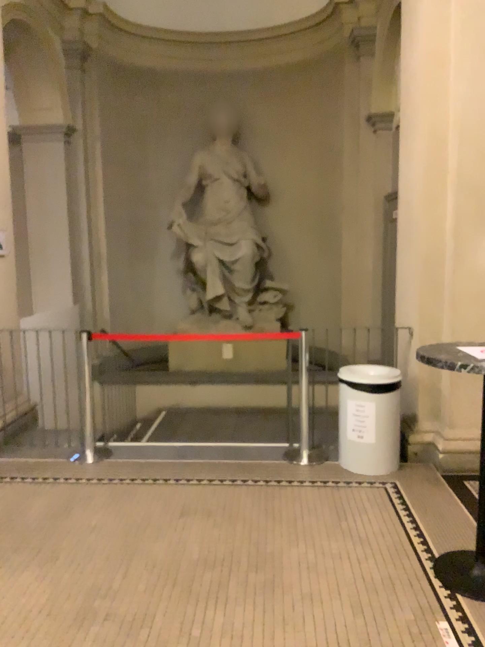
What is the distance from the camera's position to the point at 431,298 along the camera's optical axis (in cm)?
408

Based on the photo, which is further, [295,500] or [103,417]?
[103,417]

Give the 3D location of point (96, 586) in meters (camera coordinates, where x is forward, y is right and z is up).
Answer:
(2.61, -0.70, -1.29)

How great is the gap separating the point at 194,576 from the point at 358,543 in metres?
0.92

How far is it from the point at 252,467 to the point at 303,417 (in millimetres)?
538

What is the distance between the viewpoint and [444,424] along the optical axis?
13.2ft

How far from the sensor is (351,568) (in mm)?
2730

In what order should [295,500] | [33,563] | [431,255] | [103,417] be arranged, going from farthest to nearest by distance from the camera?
1. [103,417]
2. [431,255]
3. [295,500]
4. [33,563]

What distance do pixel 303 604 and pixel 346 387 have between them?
5.80 feet

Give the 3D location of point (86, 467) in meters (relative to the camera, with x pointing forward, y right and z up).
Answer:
(4.03, -1.15, -1.12)

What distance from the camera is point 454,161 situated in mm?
3781

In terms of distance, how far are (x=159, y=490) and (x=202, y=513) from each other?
46cm

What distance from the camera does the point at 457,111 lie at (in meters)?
3.72

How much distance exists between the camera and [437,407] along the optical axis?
410 centimetres

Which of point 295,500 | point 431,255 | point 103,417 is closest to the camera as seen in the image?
point 295,500

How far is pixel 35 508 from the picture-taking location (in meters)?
3.41

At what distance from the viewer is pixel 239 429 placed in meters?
4.76

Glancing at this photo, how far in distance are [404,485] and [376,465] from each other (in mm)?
248

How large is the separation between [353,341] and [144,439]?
6.33ft

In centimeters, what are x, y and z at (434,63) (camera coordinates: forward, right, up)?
(388, 138, 180)

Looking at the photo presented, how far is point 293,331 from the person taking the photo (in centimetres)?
430

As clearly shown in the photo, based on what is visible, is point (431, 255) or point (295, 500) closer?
point (295, 500)
